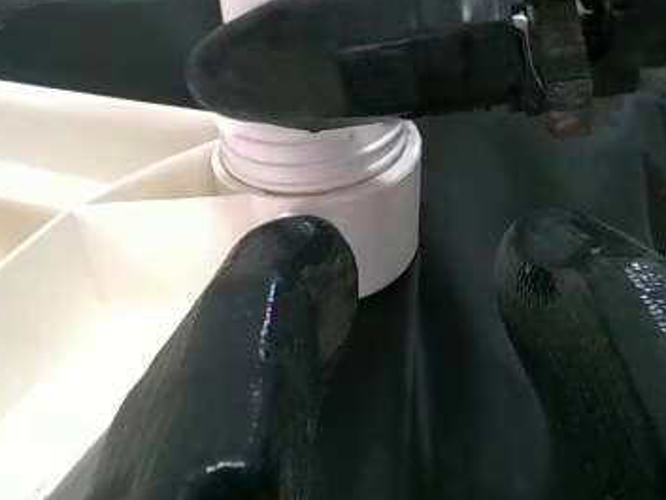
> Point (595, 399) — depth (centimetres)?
6.7 cm
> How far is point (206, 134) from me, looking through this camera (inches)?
7.8 in
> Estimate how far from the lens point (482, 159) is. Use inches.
9.2 in
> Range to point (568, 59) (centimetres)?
12.7 cm
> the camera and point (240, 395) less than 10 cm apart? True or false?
true
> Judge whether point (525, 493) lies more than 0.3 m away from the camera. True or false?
false
